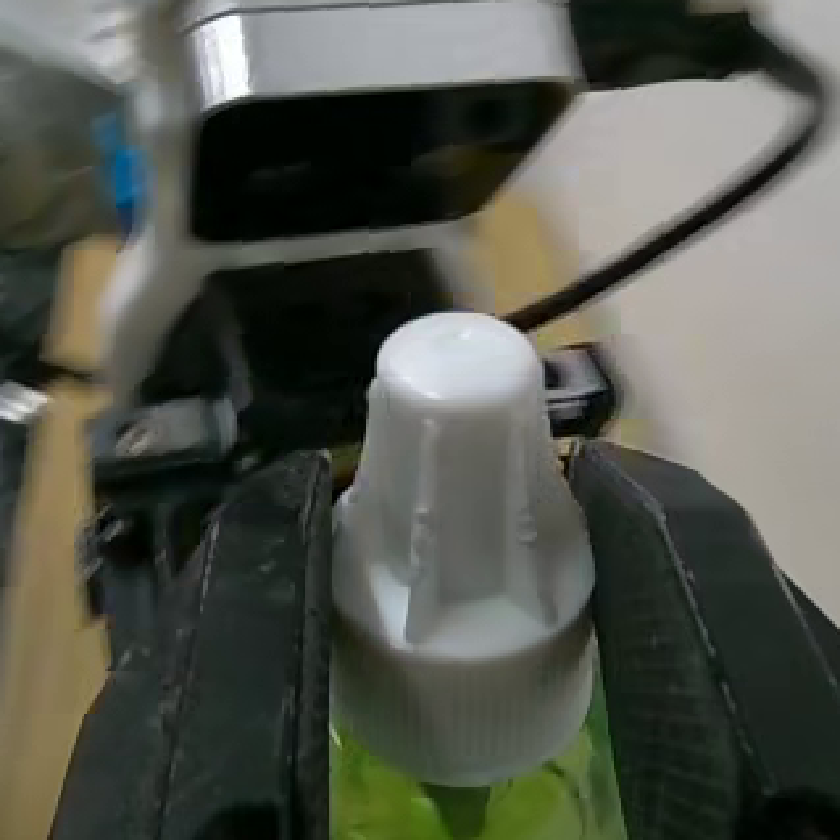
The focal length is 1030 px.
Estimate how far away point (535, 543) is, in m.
0.086
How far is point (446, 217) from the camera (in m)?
0.165
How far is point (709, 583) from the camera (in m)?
0.071
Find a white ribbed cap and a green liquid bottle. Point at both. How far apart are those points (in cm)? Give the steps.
White ribbed cap: pixel (459, 527), depth ≈ 8.5 cm
Green liquid bottle: pixel (517, 772), depth ≈ 9.5 cm
Gap in the image plane ≈ 2.5 cm
Depth gap = 9.5 − 8.5 = 1.0 cm
Total distance = √(gap in the image plane² + depth gap²) = √(2.5² + 1.0²) = 2.7 cm
